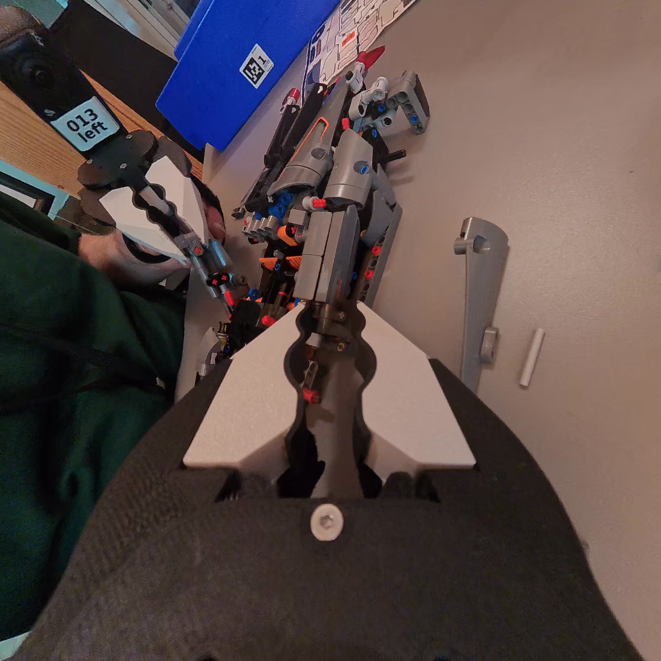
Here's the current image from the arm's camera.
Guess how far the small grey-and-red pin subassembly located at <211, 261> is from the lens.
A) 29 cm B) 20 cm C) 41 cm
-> B)
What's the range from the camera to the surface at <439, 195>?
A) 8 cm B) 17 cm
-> B)
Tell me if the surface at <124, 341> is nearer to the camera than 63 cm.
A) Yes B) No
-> A)
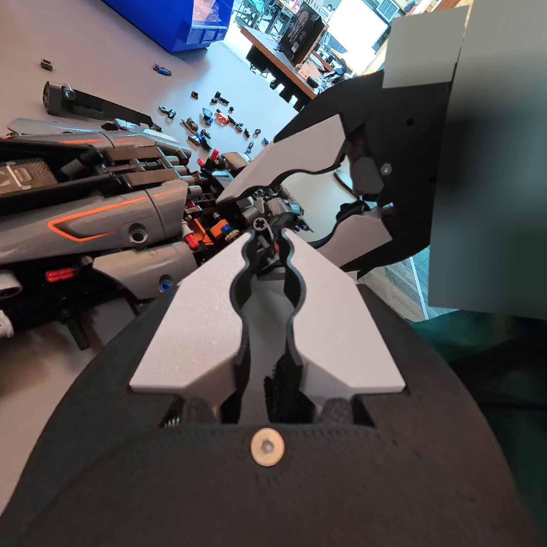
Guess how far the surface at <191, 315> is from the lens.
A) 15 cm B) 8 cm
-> B)
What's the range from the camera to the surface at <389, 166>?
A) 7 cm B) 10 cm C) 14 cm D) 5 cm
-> C)
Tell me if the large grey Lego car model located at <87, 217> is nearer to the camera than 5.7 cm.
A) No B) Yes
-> A)
